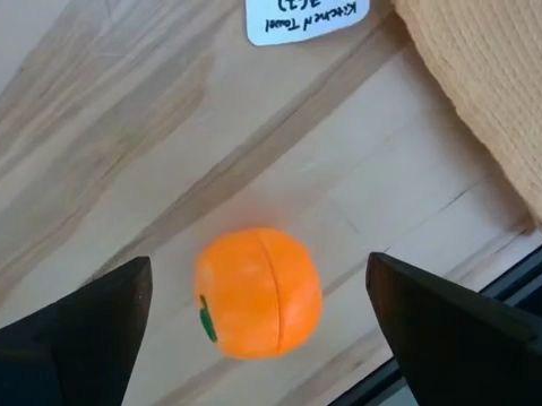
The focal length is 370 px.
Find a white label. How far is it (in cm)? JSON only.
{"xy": [307, 18], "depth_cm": 14.9}
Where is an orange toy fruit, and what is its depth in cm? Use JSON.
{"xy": [257, 293], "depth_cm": 13.2}
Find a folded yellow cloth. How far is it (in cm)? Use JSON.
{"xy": [497, 108], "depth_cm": 15.1}
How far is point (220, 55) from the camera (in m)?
0.153
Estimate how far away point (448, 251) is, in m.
0.185
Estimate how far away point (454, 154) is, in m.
0.171
